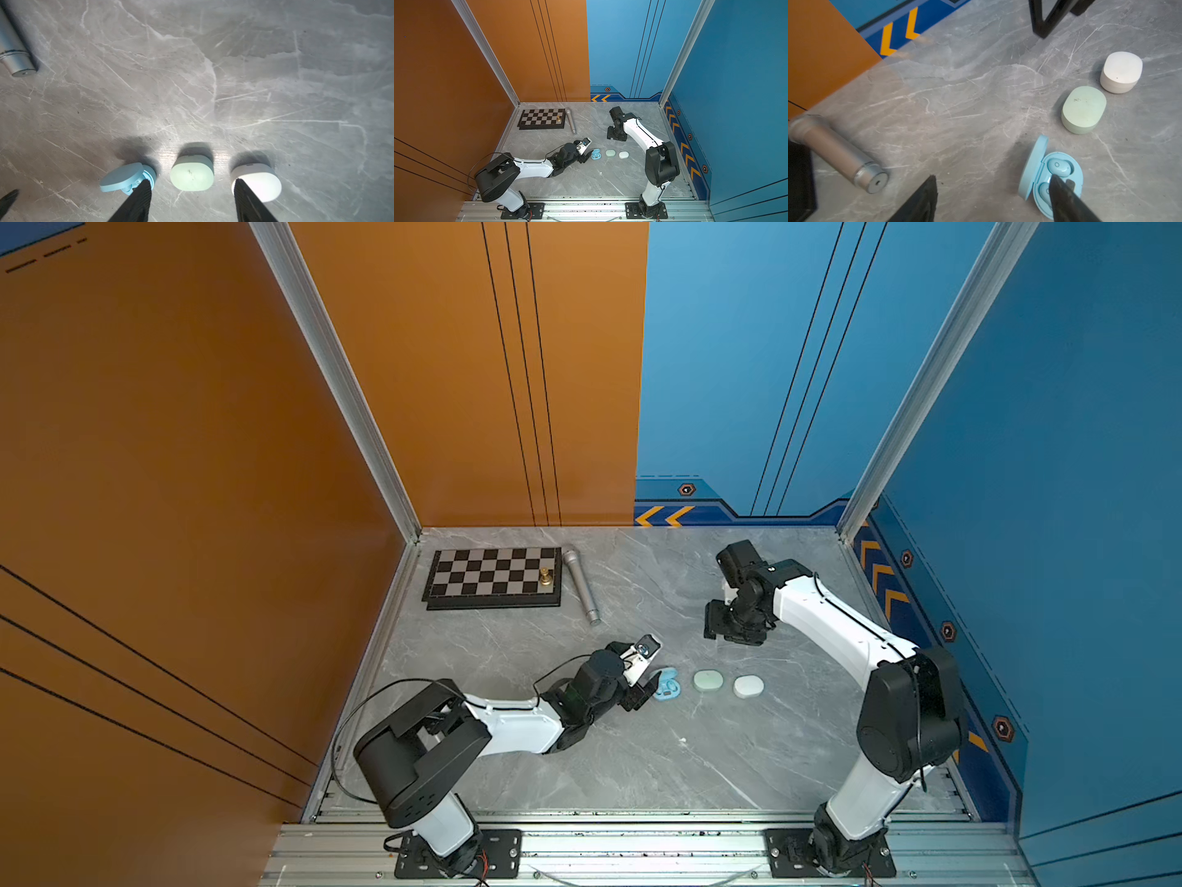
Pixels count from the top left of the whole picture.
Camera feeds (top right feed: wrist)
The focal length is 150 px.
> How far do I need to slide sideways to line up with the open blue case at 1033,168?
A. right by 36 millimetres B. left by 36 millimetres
A
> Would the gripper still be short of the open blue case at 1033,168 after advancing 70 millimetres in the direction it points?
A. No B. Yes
A
